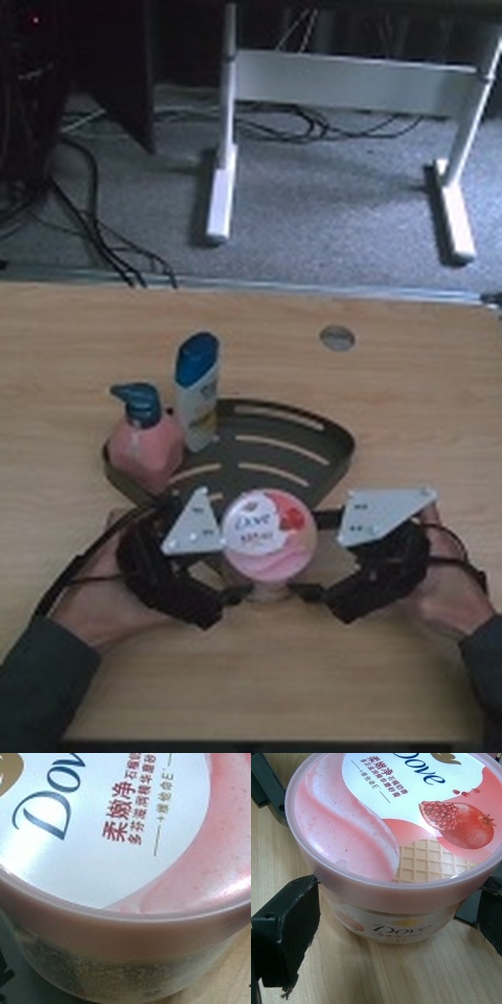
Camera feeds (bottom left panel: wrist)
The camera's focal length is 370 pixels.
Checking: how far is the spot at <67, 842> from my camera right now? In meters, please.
Depth: 0.071 meters.
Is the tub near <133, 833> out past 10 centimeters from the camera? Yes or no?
no
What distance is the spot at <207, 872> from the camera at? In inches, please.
Depth: 2.8 inches.
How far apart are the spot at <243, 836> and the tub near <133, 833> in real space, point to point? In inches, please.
It's about 0.8 inches.
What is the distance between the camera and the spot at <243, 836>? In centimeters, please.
Around 7.5 centimeters.
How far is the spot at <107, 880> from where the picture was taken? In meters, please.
Roughly 0.068 meters.
